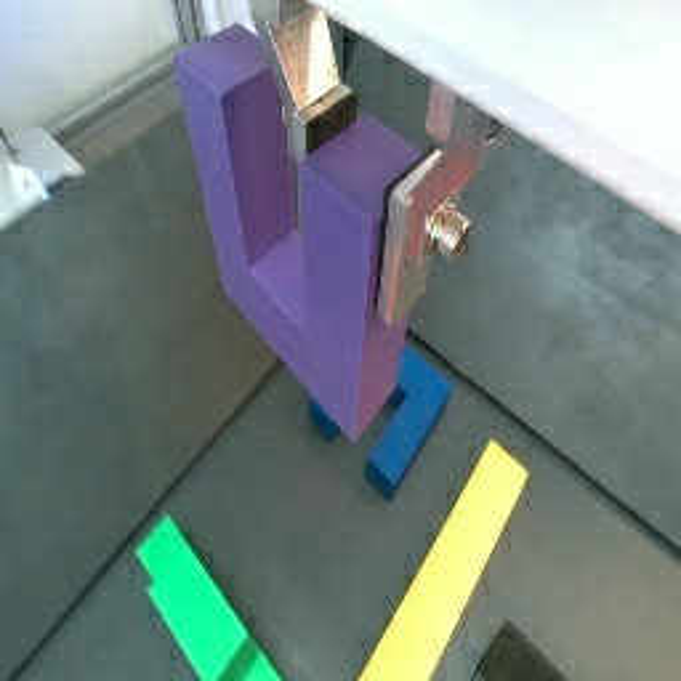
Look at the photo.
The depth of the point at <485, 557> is 326 mm.
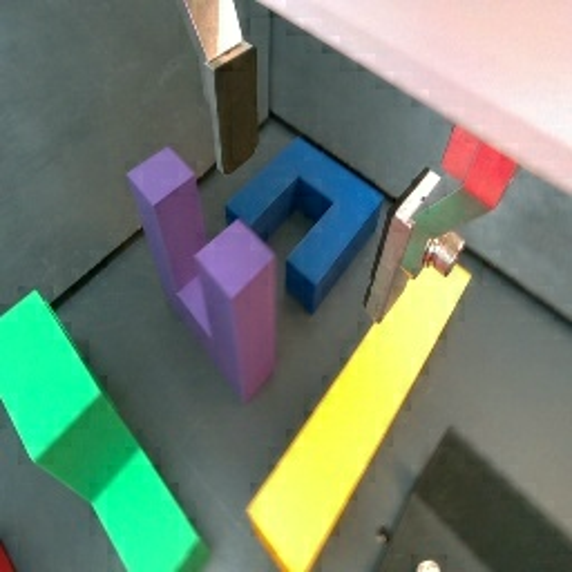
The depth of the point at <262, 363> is 239 mm.
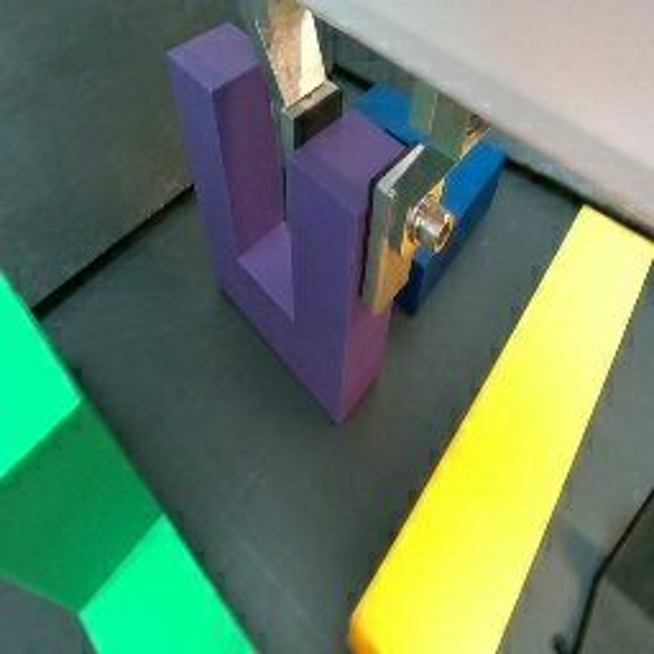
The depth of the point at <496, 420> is 153 mm.
